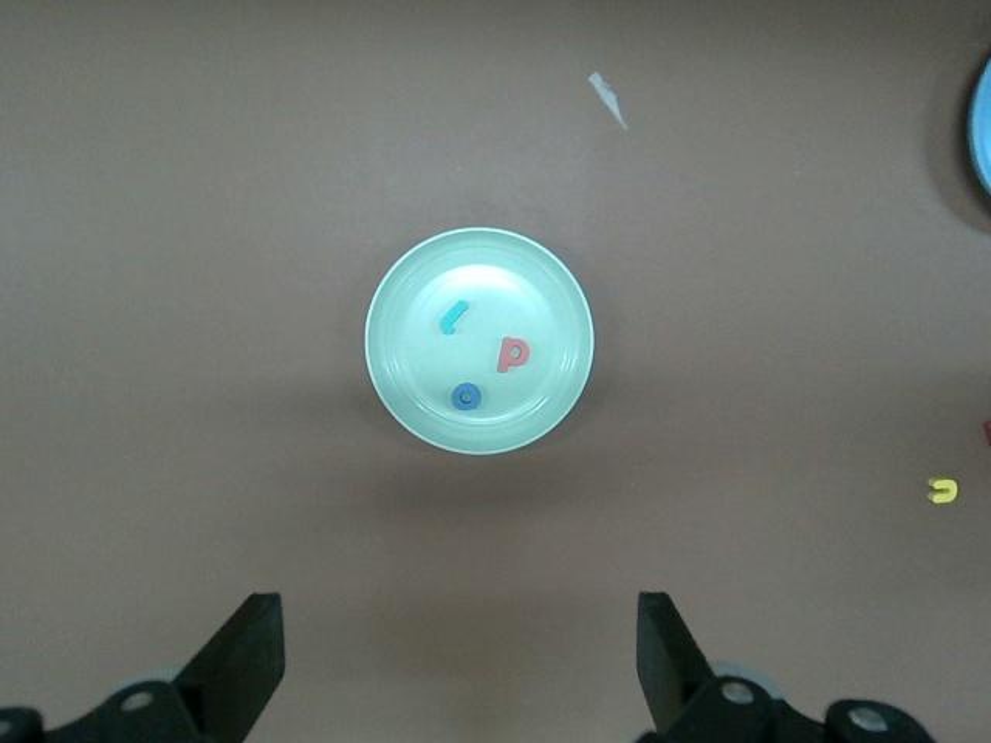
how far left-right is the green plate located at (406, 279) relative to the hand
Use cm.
7.1 centimeters to the left.

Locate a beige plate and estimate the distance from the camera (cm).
I don't see the beige plate anywhere in the frame.

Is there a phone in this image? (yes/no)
No.

